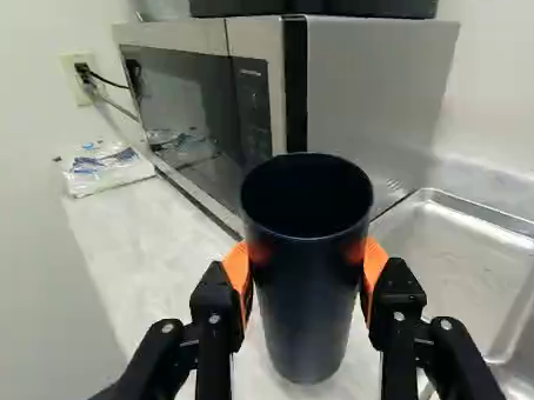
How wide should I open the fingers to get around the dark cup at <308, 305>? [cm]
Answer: About 6.0 cm.
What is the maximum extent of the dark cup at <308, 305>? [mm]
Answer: About 173 mm.
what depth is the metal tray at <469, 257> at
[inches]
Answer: About 17.5 in.
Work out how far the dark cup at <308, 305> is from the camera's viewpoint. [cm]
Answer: About 15.4 cm.
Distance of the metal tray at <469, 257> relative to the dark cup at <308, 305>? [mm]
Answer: About 393 mm.
